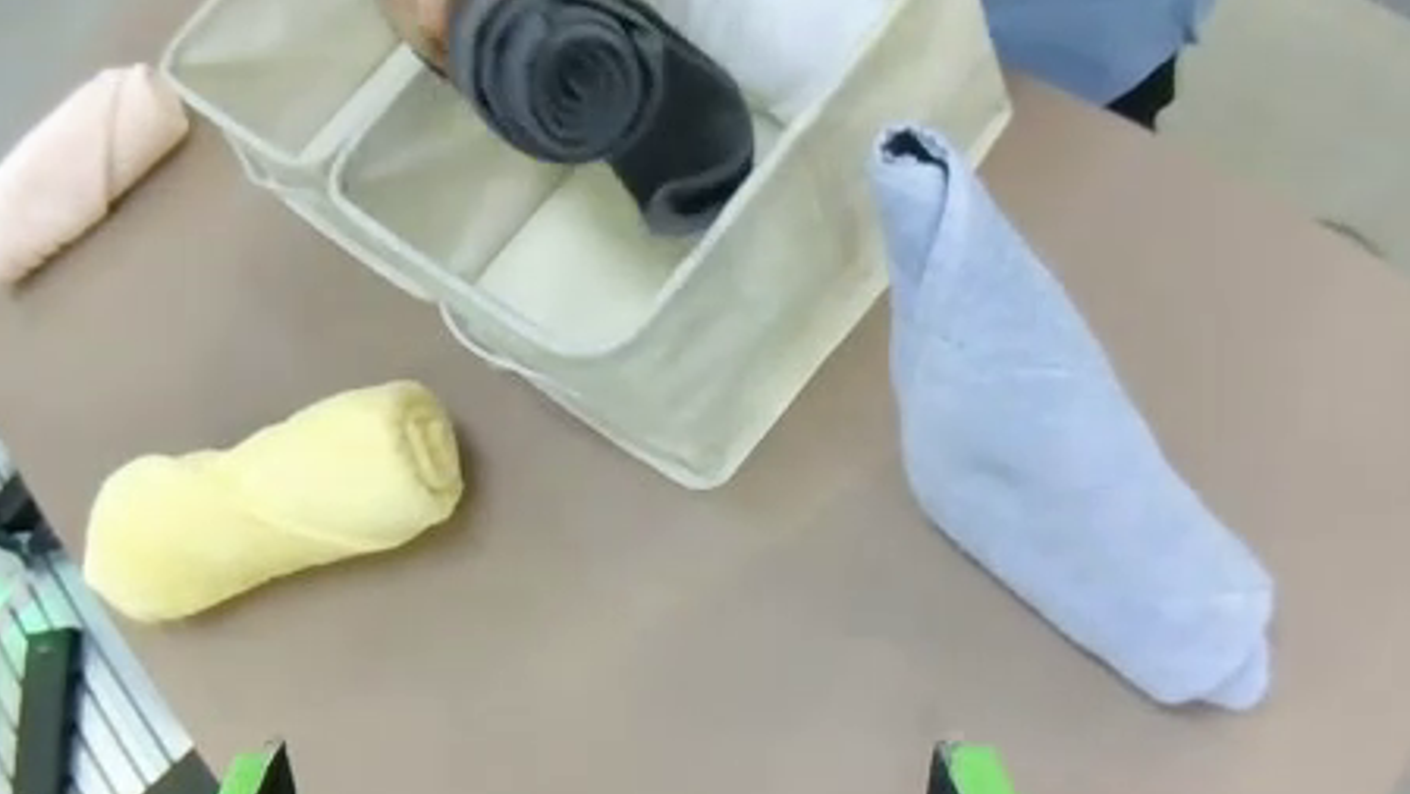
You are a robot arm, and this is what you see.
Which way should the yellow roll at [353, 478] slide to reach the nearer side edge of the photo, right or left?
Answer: left
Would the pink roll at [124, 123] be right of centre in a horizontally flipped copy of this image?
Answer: yes
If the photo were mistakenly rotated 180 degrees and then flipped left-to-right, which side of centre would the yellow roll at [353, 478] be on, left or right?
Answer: left
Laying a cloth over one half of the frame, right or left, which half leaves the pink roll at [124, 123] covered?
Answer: left
